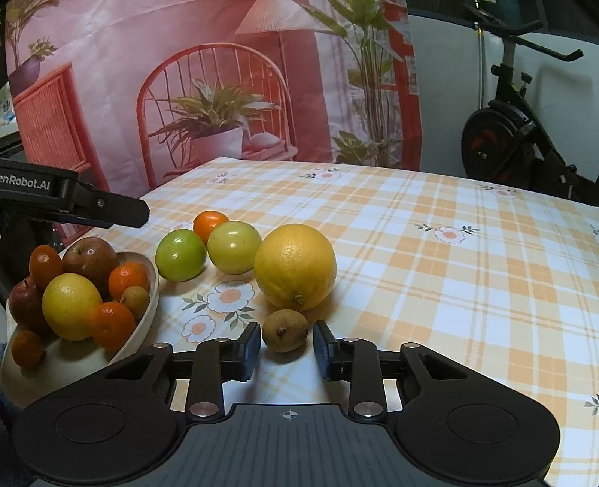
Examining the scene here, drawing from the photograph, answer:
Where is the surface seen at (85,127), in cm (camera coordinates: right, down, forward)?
(-50.1, -33.5, 49.8)

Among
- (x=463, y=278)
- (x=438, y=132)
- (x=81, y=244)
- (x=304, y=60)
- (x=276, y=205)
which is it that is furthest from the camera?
(x=438, y=132)

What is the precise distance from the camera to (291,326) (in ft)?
0.468

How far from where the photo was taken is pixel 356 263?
22.7 cm

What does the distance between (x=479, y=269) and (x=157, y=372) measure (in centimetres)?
22.9

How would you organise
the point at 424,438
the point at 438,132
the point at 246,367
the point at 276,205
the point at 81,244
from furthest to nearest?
the point at 438,132, the point at 276,205, the point at 81,244, the point at 246,367, the point at 424,438

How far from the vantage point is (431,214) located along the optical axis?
10.63 inches

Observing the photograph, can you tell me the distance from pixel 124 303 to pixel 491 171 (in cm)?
138.7

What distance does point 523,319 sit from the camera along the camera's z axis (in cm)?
13.8

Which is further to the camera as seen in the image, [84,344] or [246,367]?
[84,344]

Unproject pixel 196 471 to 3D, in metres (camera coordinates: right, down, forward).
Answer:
(-0.017, 0.038, 0.039)

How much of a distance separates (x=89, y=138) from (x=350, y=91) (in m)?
0.739

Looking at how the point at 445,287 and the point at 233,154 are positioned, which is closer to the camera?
the point at 445,287

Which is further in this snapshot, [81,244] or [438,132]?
[438,132]

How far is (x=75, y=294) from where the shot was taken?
16.9cm

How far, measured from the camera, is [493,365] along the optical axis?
0.400ft

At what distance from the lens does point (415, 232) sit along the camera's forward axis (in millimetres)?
249

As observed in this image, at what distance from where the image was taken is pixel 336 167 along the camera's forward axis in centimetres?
44.1

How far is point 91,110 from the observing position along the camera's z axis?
48.5cm

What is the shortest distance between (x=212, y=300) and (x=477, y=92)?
164.3cm

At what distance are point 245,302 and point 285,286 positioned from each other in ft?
0.192

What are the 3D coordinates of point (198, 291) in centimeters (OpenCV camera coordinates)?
(-7.6, 2.5, 23.1)

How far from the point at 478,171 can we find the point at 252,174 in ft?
3.850
